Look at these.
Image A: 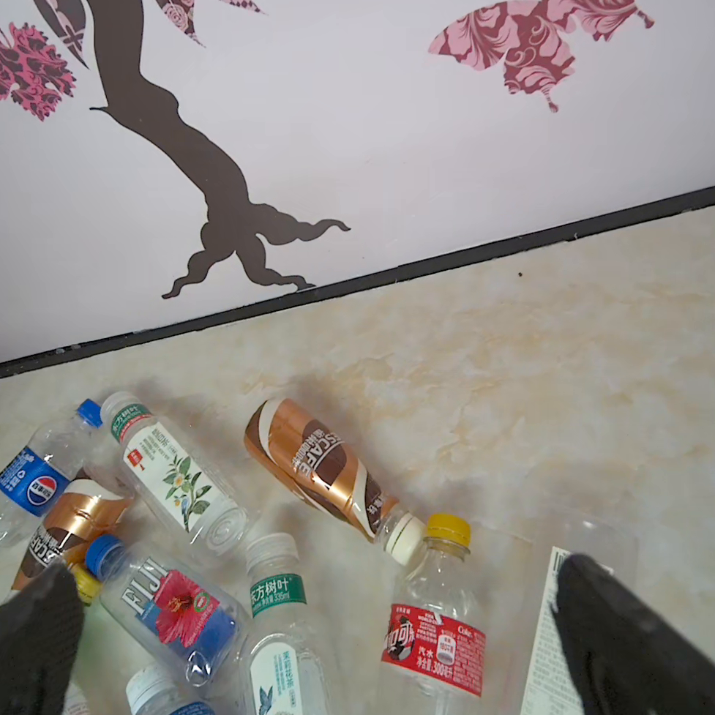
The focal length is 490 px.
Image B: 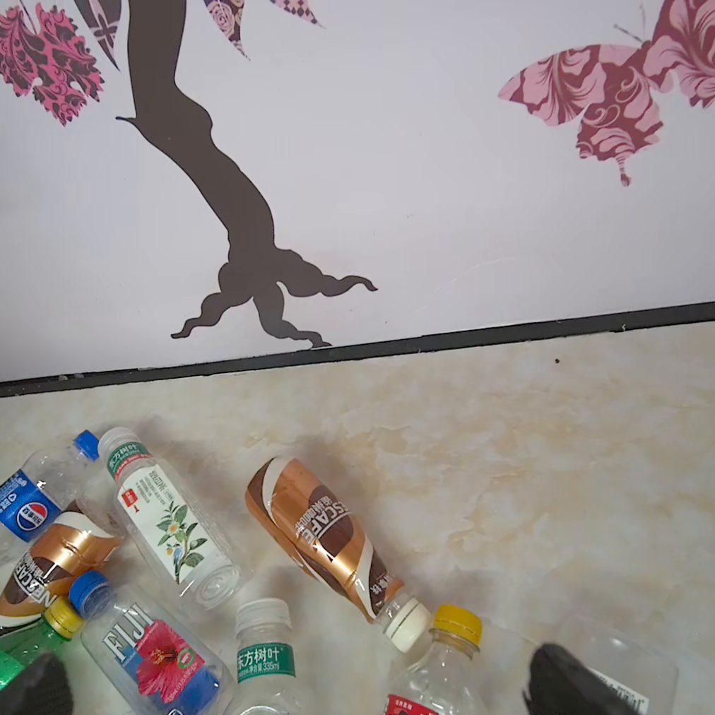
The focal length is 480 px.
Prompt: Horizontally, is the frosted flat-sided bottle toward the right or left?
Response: left

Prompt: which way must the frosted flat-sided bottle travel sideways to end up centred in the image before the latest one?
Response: right

